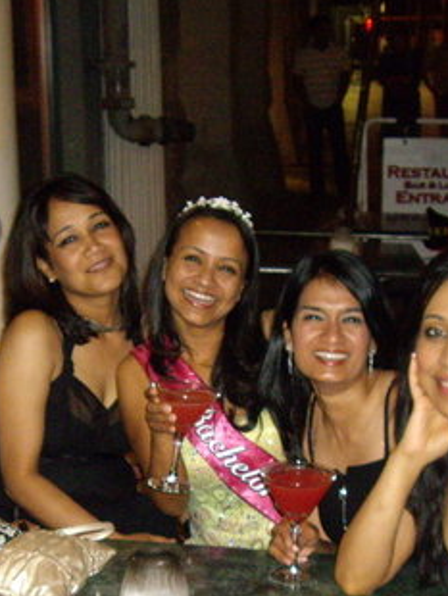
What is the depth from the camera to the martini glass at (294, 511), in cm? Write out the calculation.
Edge pixels: (310, 465), (274, 577)
Actual size parallel to the image plane ~ 17.3 cm
Apparent size = sqrt((310 - 274)**2 + (577 - 465)**2) = 118 px
Focal length ~ 1350 px
Depth = focal length * actual size / apparent size = 1350 * 17.3 / 118 = 197.9 cm
